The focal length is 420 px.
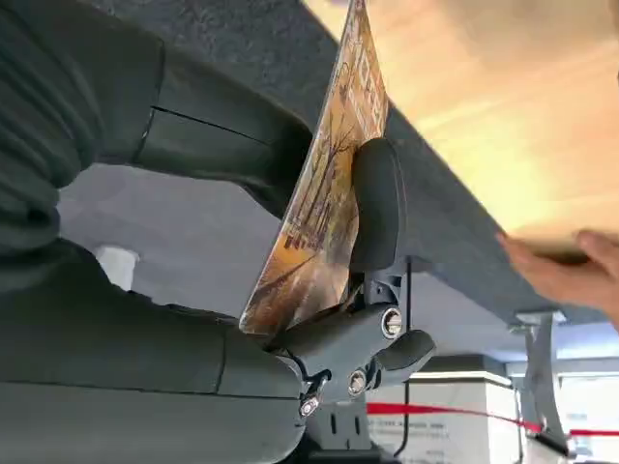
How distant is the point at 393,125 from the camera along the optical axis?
139.1 centimetres

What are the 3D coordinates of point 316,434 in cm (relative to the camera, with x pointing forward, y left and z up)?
(103.9, -2.0, -50.6)

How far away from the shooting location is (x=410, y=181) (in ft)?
5.567

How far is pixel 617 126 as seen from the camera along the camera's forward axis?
25.3 cm

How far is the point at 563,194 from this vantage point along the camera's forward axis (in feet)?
1.092

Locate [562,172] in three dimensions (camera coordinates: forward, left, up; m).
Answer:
(0.306, -0.196, 0.046)

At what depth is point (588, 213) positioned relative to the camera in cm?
35.5

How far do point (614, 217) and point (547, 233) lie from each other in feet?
0.198

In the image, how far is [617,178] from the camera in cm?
30.3

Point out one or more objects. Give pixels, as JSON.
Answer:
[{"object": "card", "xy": [324, 193]}]

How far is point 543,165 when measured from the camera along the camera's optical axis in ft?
0.989

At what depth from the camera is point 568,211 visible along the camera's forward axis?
1.164 feet
